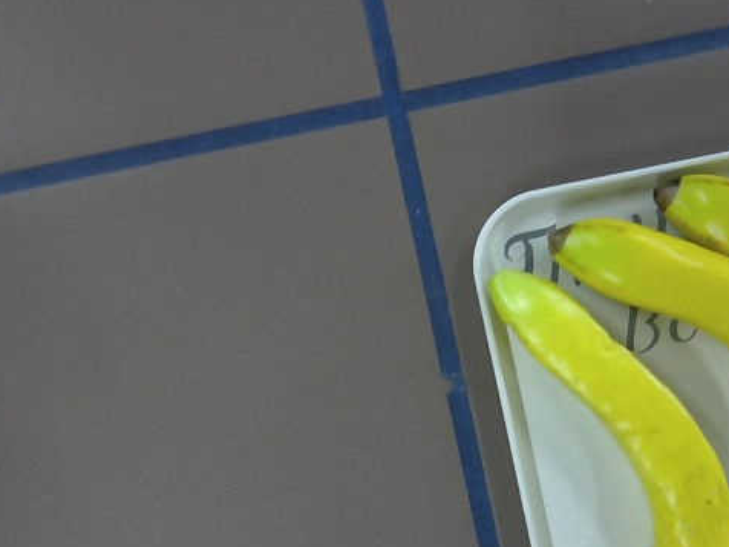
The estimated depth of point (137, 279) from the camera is 35 centimeters.
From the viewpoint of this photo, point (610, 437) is 34 centimeters away.
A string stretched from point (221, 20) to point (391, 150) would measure 10 centimeters.
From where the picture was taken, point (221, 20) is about 34 centimeters away.
